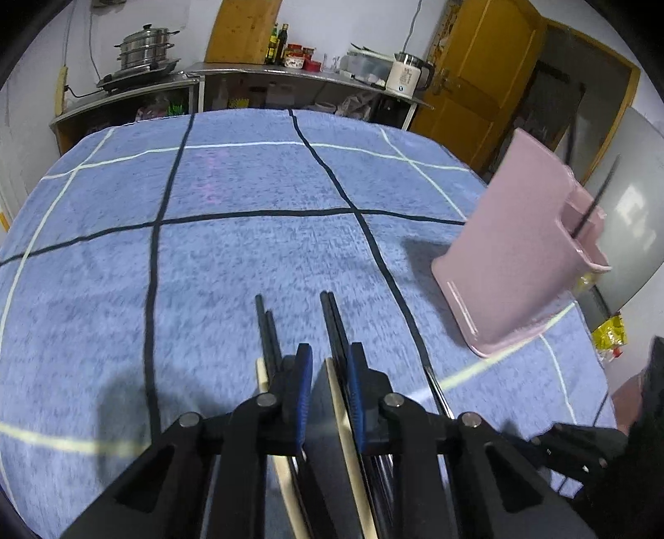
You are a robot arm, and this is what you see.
Relative to the camera, the surface at (x=415, y=112) is deeper than the surface at (x=216, y=373) by 100.4 centimeters.
The camera is separated from the surface at (x=441, y=156) by 42.3 centimeters.
From the camera's viewpoint, the closer of the surface at (x=503, y=197) and the surface at (x=311, y=162) is the surface at (x=503, y=197).
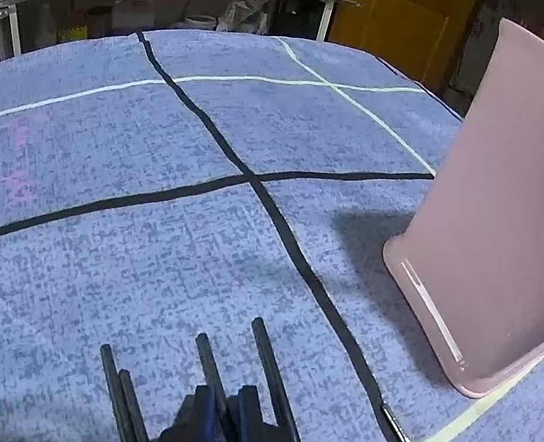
Relative to the camera, the surface at (x=199, y=71) is deeper than the surface at (x=117, y=158) by 12.0 centimeters.
The camera is separated from the surface at (x=352, y=248) by 18.5 centimeters.
From the camera's viewpoint, the closer of the surface at (x=39, y=213) and the surface at (x=479, y=55) is the surface at (x=39, y=213).
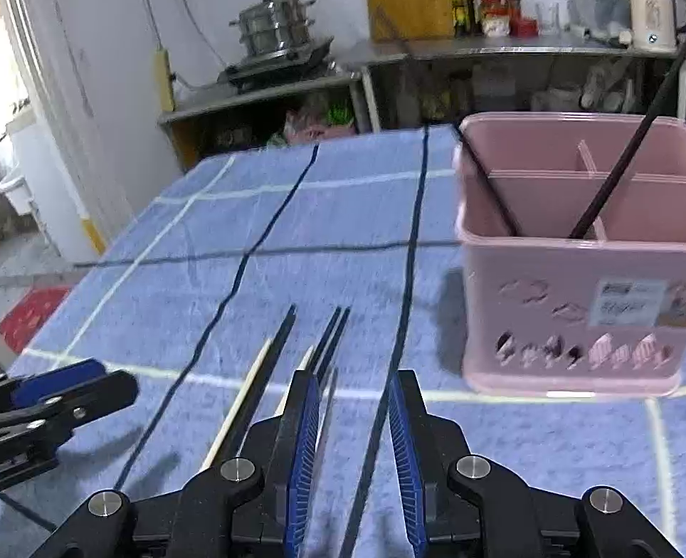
Relative to the camera, the surface at (x=142, y=134) is deeper than the surface at (x=503, y=265) by 112.9 centimeters.
The camera is separated from the surface at (x=526, y=417) by 23.0 centimeters.
